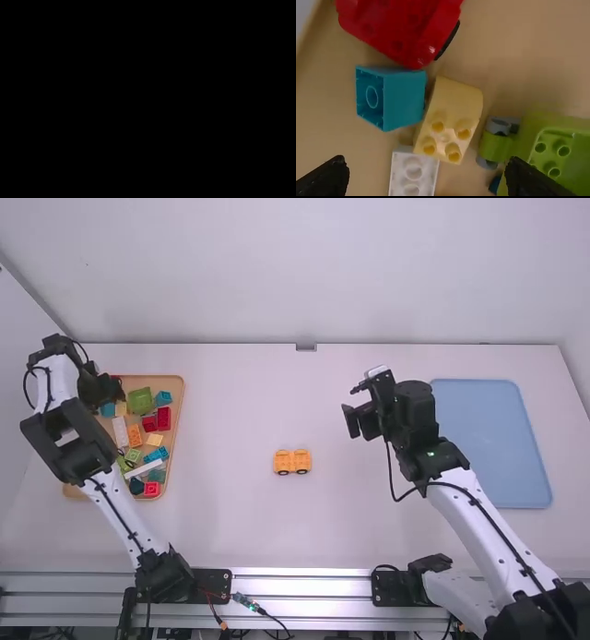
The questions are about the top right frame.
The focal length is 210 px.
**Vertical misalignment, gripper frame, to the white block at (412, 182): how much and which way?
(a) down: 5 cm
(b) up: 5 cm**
a

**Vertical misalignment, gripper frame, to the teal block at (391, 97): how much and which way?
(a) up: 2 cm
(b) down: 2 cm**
a

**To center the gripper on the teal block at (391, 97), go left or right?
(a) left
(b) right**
a

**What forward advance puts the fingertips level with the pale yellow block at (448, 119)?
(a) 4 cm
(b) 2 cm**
a

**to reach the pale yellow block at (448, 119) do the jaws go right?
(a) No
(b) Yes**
b

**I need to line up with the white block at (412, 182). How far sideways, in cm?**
Left: 1 cm.

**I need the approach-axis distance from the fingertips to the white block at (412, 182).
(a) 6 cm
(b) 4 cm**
b

